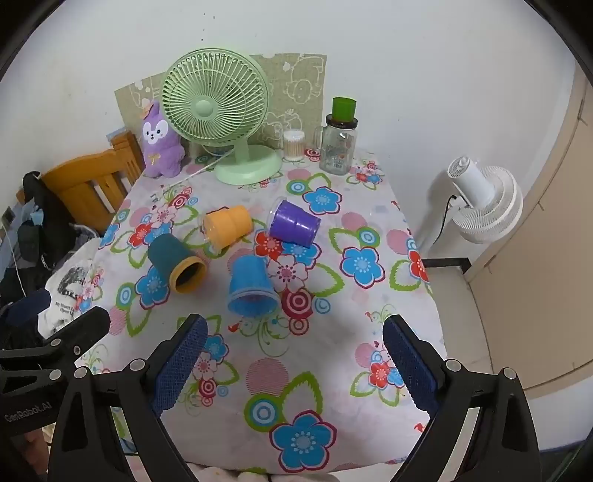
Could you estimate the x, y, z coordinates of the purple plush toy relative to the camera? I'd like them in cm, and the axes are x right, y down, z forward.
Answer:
(-34.7, -27.4, 48.5)
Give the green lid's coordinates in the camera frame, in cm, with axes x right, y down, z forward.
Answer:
(10.3, -31.0, 40.8)
